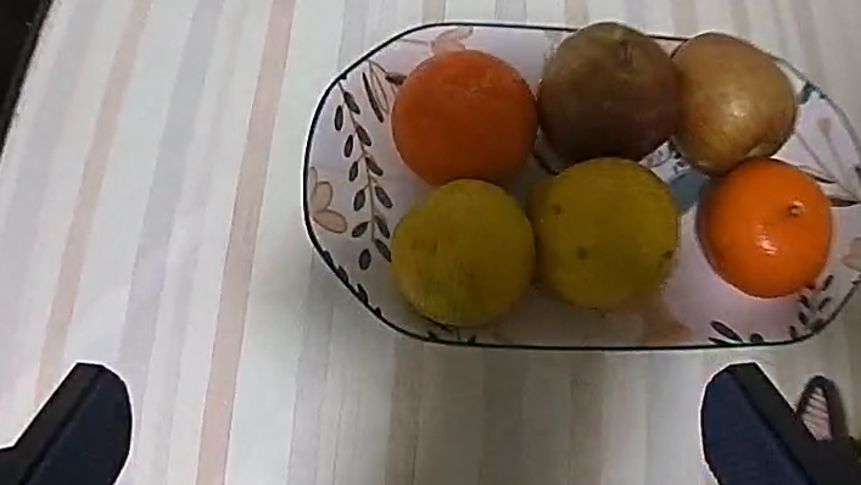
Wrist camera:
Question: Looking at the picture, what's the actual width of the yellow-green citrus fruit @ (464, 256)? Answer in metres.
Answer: The yellow-green citrus fruit @ (464, 256) is roughly 0.057 m across.

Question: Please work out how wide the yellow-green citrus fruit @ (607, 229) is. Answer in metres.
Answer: The width of the yellow-green citrus fruit @ (607, 229) is 0.057 m.

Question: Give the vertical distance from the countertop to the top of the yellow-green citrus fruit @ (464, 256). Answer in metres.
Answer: Measured up from the countertop, the highest point of the yellow-green citrus fruit @ (464, 256) is at 0.062 m.

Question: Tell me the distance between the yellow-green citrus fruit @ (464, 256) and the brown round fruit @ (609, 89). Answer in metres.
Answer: The segment joining the yellow-green citrus fruit @ (464, 256) and the brown round fruit @ (609, 89) has a length of 0.096 m.

